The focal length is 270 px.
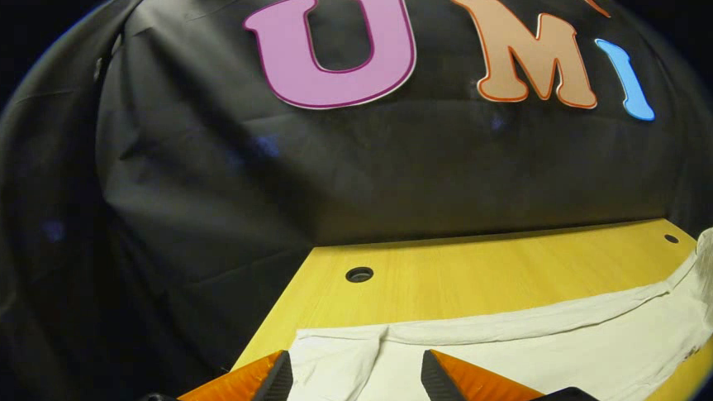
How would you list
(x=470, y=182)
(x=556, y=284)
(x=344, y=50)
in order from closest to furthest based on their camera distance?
(x=556, y=284), (x=344, y=50), (x=470, y=182)

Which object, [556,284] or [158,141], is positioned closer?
[556,284]

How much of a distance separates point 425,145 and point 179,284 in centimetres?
66.9

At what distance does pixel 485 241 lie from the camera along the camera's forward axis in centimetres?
52.9

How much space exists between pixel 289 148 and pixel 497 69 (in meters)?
0.43

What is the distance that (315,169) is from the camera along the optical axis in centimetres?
51.3

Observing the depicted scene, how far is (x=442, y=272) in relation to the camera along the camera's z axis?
43.7 centimetres

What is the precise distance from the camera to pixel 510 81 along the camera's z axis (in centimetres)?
39.0

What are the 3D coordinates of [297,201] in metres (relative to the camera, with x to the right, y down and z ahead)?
(-0.126, 0.000, 0.551)

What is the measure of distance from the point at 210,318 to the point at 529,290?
2.454 ft

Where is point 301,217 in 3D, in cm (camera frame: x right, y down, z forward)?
(-12.2, 4.2, 57.5)

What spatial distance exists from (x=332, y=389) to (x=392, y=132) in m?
0.45

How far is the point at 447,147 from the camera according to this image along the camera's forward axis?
1.509 feet

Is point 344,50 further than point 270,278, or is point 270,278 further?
point 270,278

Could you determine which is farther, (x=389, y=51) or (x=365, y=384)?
(x=389, y=51)

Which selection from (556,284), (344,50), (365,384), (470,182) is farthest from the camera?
(470,182)

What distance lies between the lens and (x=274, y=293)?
1.960ft

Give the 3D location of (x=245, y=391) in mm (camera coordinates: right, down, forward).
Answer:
(-48, 88, 76)

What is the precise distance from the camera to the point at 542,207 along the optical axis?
48.5cm

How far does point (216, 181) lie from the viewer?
50.3cm

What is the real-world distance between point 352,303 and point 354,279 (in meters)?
0.08

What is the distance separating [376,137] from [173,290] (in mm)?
632

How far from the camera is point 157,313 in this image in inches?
18.71
